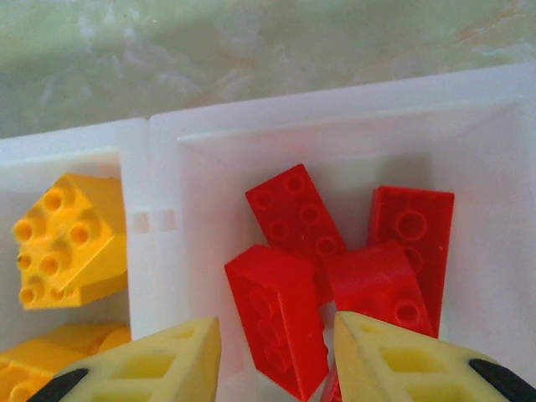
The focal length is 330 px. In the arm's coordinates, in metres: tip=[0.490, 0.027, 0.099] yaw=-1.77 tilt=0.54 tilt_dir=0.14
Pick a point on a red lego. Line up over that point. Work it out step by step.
Red lego: at (410, 217)
Where the gripper would land: (291, 304)
Offset right in the image ≈ 0.049 m
Offset up in the image ≈ 0.031 m
Image right, in the arm's axes = (cos(yaw), sin(yaw)) = (cos(-1.77), sin(-1.77)) = (-0.198, -0.980)
Image up, in the arm's axes = (-sin(yaw), cos(yaw)) = (0.980, -0.198)
Move = offset right × image right + offset up × image up = 0.049 × (-0.198, -0.980) + 0.031 × (0.980, -0.198) = (0.021, -0.054) m
New position = tip + move = (0.490, 0.027) + (0.021, -0.054) = (0.511, -0.027) m
Length of the move = √(0.021² + (-0.054)²) = 0.058 m
Lined up to begin with (within 0.02 m)? 0.058 ≥ 0.02, so no
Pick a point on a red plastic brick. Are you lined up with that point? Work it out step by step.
Red plastic brick: at (270, 280)
Where the gripper would land: (291, 304)
Offset right in the image ≈ -0.008 m
Offset up in the image ≈ 0.009 m
Image right, in the arm's axes = (cos(yaw), sin(yaw)) = (cos(-1.77), sin(-1.77)) = (-0.198, -0.980)
Image up, in the arm's axes = (-sin(yaw), cos(yaw)) = (0.980, -0.198)
Move = offset right × image right + offset up × image up = -0.008 × (-0.198, -0.980) + 0.009 × (0.980, -0.198) = (0.010, 0.006) m
New position = tip + move = (0.490, 0.027) + (0.010, 0.006) = (0.500, 0.033) m
Length of the move = √(0.010² + 0.006²) = 0.012 m
Lined up (within 0.02 m)? 0.012 < 0.02, so yes
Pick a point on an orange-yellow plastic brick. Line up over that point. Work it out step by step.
Orange-yellow plastic brick: at (71, 236)
Where the gripper would land: (291, 304)
Offset right in the image ≈ -0.074 m
Offset up in the image ≈ 0.027 m
Image right, in the arm's axes = (cos(yaw), sin(yaw)) = (cos(-1.77), sin(-1.77)) = (-0.198, -0.980)
Image up, in the arm's axes = (-sin(yaw), cos(yaw)) = (0.980, -0.198)
Move = offset right × image right + offset up × image up = -0.074 × (-0.198, -0.980) + 0.027 × (0.980, -0.198) = (0.041, 0.067) m
New position = tip + move = (0.490, 0.027) + (0.041, 0.067) = (0.531, 0.094) m
Length of the move = √(0.041² + 0.067²) = 0.079 m
Lined up to begin with (within 0.02 m)? 0.079 ≥ 0.02, so no
